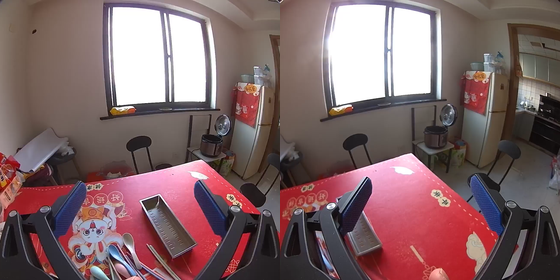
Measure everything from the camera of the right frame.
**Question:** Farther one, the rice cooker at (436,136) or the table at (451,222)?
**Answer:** rice cooker

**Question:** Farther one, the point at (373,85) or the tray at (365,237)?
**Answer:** point at (373,85)

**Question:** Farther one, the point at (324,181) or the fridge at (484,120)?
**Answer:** fridge at (484,120)

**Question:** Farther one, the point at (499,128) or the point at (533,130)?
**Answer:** point at (533,130)

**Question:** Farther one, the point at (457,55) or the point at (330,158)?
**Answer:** point at (457,55)

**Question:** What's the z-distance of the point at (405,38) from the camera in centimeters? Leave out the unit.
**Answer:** 128

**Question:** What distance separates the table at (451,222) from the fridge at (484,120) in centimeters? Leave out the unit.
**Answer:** 146

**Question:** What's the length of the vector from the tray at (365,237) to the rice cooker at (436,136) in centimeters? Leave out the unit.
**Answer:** 120

